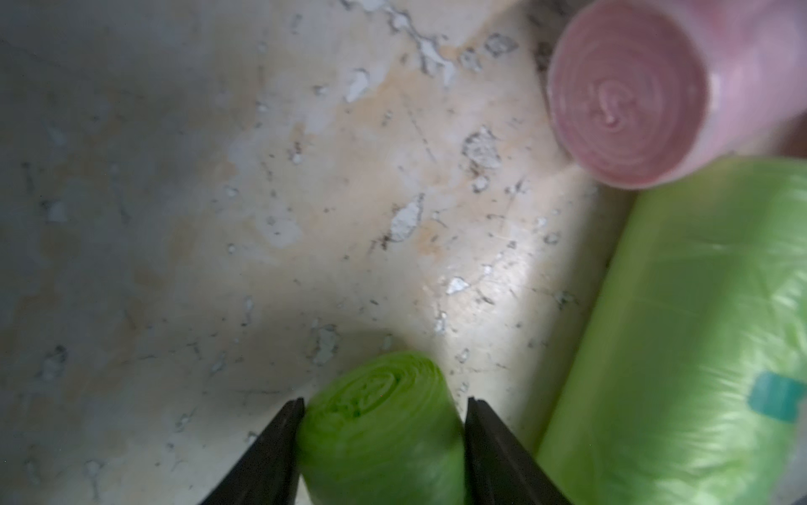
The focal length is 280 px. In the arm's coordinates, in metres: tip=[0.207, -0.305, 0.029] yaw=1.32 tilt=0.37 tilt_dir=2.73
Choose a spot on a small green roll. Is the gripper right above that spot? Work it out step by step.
Small green roll: pixel (380, 441)
Going straight down, the gripper lands at: (390, 414)
Offset right in the image ≈ -0.004 m
Offset up in the image ≈ 0.007 m (measured parallel to the ground, though from here the point appears below the landing spot)
Image right, in the arm's axes = (cos(yaw), sin(yaw)) = (cos(1.32), sin(1.32)) = (0.248, 0.969)
Image up, in the arm's axes = (-sin(yaw), cos(yaw)) = (-0.969, 0.248)
Move = offset right × image right + offset up × image up = -0.004 × (0.248, 0.969) + 0.007 × (-0.969, 0.248) = (-0.008, -0.002) m
New position = tip + move = (0.207, -0.305) + (-0.008, -0.002) = (0.199, -0.307) m
Length of the move = √((-0.008)² + (-0.002)²) = 0.008 m
Lined up (within 0.02 m)? 0.008 < 0.02, so yes
